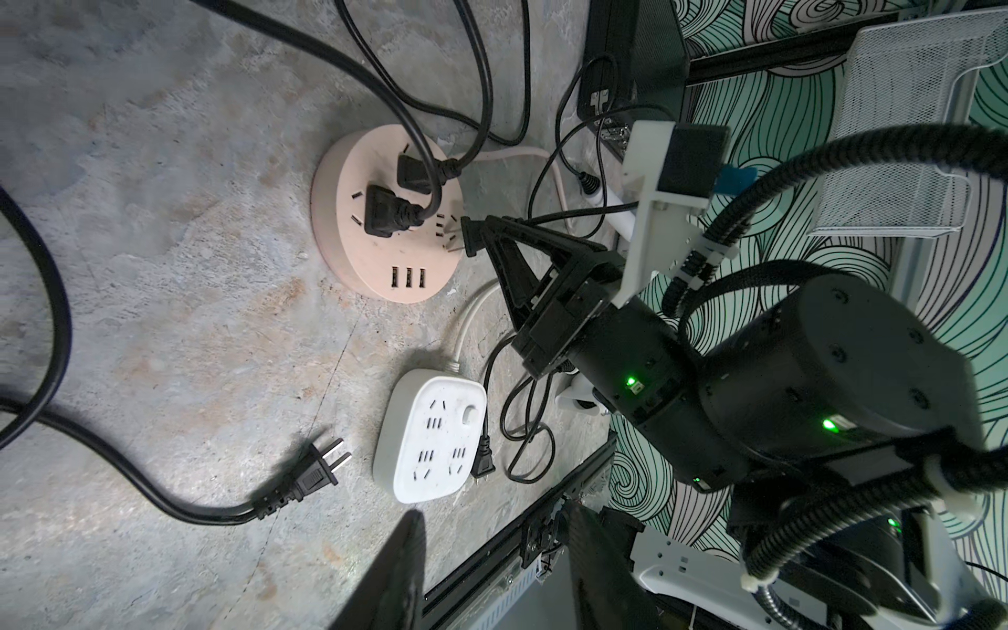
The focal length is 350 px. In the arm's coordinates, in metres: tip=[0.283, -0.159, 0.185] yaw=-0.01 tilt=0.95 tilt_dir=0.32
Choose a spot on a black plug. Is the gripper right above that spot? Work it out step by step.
Black plug: pixel (310, 475)
Where the gripper would land: (248, 377)
Error right in the image ≈ 0.022 m
Error up in the image ≈ -0.065 m
Image right, in the arm's axes = (cos(yaw), sin(yaw)) = (cos(-0.01), sin(-0.01)) = (1.000, -0.010)
Image up, in the arm's axes = (-sin(yaw), cos(yaw)) = (0.010, 1.000)
Move = error right * image right + error up * image up = 0.022 * (1.000, -0.010) + (-0.065) * (0.010, 1.000) = (0.021, -0.065) m
New position = tip + move = (0.283, -0.159) + (0.021, -0.065) = (0.304, -0.224) m
Length of the move = sqrt(0.021^2 + (-0.065)^2) = 0.068 m
Lined up (within 0.02 m)? 0.068 >= 0.02, so no
